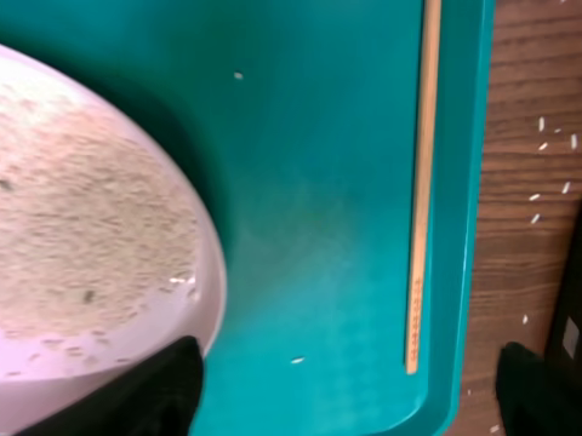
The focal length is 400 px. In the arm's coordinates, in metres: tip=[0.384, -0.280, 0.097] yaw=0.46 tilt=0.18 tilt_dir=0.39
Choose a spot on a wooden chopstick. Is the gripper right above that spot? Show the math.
Wooden chopstick: at (416, 294)
Spot straight below the gripper: (311, 196)
Offset right in the picture ≈ 0.055 m
Offset up in the picture ≈ -0.062 m
Picture right, in the arm's axes = (cos(yaw), sin(yaw)) = (cos(0.46), sin(0.46)) = (0.896, 0.444)
Picture up, in the arm's axes = (-sin(yaw), cos(yaw)) = (-0.444, 0.896)
Move = offset right × picture right + offset up × picture up = 0.055 × (0.896, 0.444) + (-0.062) × (-0.444, 0.896) = (0.077, -0.031) m
Goal = tip + move = (0.384, -0.280) + (0.077, -0.031) = (0.461, -0.311) m
Length of the move = √(0.077² + (-0.031)²) = 0.083 m
Lined up (within 0.02 m)? 0.083 ≥ 0.02, so no
